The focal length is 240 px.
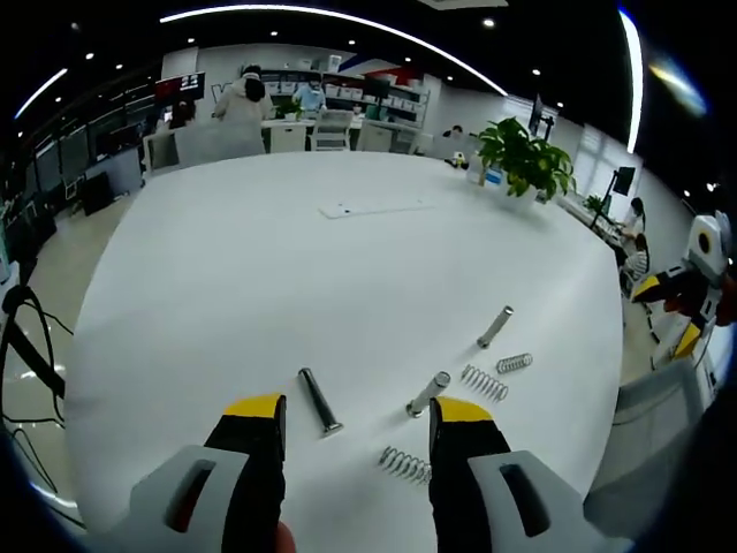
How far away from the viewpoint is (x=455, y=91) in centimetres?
481.6

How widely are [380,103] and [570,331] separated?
429.3 centimetres

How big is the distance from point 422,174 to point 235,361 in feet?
2.844

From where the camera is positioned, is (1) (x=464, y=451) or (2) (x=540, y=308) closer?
(1) (x=464, y=451)

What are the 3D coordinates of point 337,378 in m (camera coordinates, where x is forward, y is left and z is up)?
(0.200, 0.022, -0.079)

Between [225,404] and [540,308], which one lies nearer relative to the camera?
[225,404]

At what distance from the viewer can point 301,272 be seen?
0.976 ft

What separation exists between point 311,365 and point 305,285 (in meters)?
0.108

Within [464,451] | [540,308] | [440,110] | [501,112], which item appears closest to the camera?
[464,451]

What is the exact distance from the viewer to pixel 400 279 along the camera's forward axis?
317 millimetres

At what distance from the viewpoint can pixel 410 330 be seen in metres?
0.254

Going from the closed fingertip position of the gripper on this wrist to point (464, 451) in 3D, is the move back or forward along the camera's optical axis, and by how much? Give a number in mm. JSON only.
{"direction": "back", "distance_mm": 52}

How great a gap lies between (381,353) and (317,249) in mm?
183

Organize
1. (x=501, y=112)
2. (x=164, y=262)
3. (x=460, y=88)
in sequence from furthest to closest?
(x=460, y=88) → (x=501, y=112) → (x=164, y=262)

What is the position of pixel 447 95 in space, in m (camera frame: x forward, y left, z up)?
(5.033, -2.408, 5.484)

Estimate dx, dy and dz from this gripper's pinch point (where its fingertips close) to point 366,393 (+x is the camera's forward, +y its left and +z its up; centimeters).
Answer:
(7.8, 0.0, -3.2)

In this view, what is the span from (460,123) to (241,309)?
7.183 metres

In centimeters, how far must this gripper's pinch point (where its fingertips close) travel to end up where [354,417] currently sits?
7.6

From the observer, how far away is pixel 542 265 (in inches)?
17.60

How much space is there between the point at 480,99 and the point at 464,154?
568.0 centimetres

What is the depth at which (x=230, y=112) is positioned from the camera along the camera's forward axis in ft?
5.001

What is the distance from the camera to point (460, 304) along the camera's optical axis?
299 millimetres

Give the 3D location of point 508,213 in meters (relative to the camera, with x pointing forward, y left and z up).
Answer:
(0.688, -0.489, 0.247)

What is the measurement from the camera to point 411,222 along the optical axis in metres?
0.460

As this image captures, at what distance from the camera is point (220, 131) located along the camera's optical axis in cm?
77.8

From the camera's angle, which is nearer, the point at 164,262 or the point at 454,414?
the point at 454,414

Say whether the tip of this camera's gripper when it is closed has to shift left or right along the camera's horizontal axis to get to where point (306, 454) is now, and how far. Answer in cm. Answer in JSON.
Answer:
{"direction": "left", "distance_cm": 4.5}
